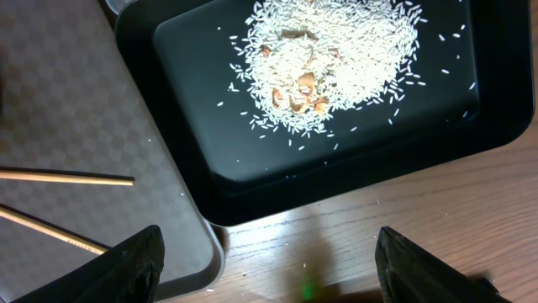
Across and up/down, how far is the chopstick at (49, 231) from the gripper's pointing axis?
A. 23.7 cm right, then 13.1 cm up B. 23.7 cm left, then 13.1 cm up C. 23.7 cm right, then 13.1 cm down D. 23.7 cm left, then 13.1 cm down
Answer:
D. 23.7 cm left, then 13.1 cm down
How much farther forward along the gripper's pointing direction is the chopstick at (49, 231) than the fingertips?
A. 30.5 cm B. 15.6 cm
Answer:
B. 15.6 cm
